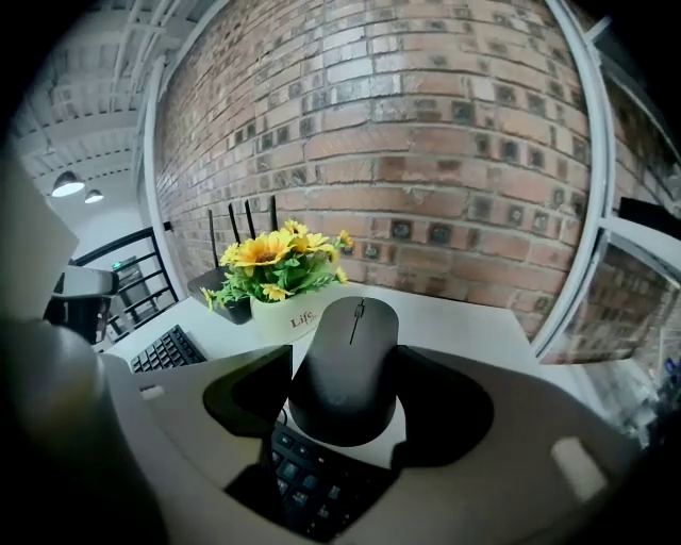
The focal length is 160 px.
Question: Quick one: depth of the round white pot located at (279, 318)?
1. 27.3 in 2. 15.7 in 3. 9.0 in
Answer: 3

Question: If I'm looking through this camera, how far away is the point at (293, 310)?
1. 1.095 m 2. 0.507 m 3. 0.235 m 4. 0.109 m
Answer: 3

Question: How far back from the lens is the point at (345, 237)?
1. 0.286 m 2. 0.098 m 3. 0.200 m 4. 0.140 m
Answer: 1

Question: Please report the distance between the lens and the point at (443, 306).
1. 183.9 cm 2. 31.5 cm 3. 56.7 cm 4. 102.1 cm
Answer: 2

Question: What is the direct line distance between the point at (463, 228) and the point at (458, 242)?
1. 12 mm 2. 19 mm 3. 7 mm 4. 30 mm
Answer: 4

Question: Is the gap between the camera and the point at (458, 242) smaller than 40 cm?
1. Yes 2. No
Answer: 1

